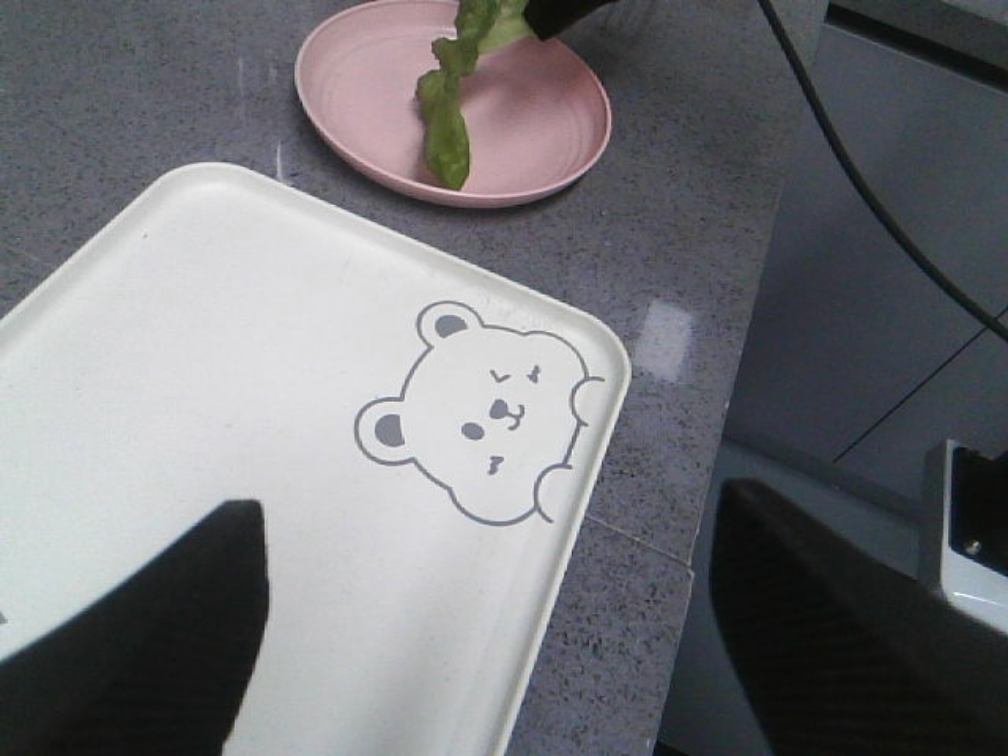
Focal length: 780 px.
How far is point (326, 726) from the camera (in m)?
0.282
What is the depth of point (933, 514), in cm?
41.8
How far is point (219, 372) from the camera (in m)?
0.362
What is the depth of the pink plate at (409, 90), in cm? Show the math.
Actual size ≈ 19.3 cm
Edges: (302, 50), (595, 160)
Size in pixels = √((595 - 302)² + (160 - 50)²) = 313 px
Distance from the camera = focal length × actual size / size in pixels = 780 × 19.3 / 313 = 48.1 cm
